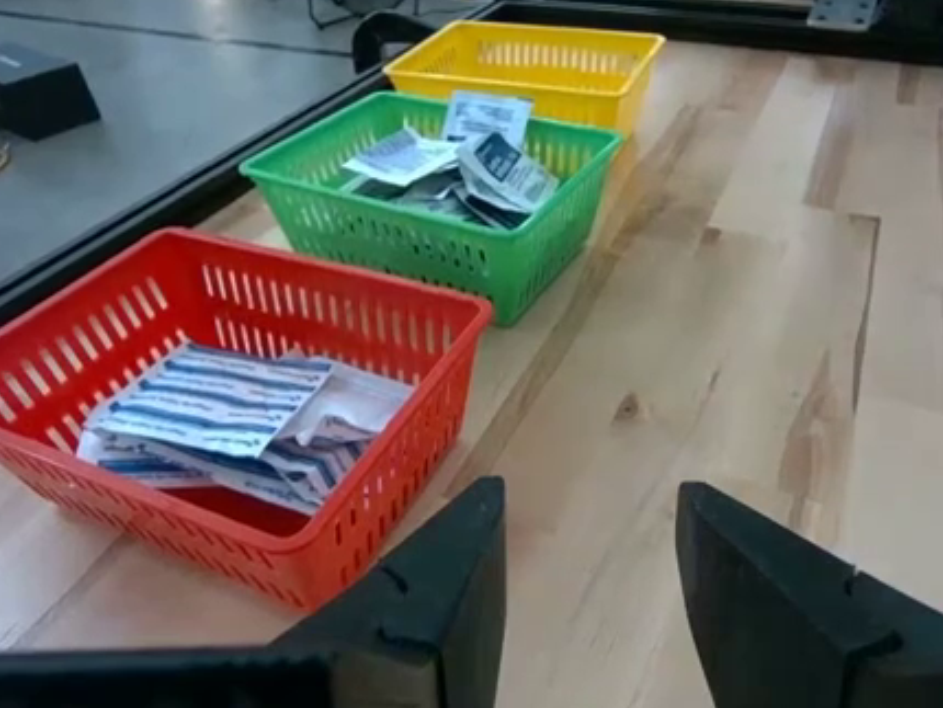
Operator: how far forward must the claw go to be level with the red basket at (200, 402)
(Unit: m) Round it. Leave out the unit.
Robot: 0.13
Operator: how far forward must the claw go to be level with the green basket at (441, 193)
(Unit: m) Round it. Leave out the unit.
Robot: 0.23
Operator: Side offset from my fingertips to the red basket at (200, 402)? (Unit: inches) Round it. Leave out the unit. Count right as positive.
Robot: -5
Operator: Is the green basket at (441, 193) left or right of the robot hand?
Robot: left
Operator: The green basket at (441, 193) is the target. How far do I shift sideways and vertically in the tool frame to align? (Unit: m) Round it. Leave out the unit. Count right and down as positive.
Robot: [-0.05, -0.03]
